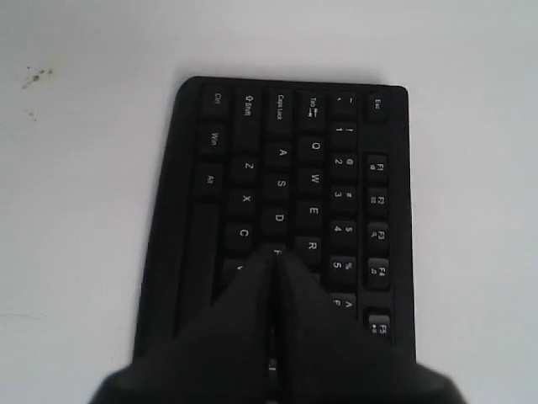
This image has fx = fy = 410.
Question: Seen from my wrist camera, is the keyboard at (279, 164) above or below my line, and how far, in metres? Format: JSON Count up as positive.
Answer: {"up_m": 0.003}

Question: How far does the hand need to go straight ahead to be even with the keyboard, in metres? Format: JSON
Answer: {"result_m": 0.122}

